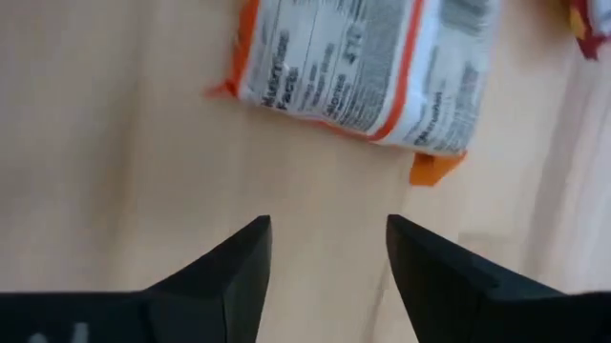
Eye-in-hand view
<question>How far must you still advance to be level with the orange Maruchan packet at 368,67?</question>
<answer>2.1 cm</answer>
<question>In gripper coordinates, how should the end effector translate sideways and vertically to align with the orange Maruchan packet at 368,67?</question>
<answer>1.3 cm to the right, then 5.3 cm up</answer>
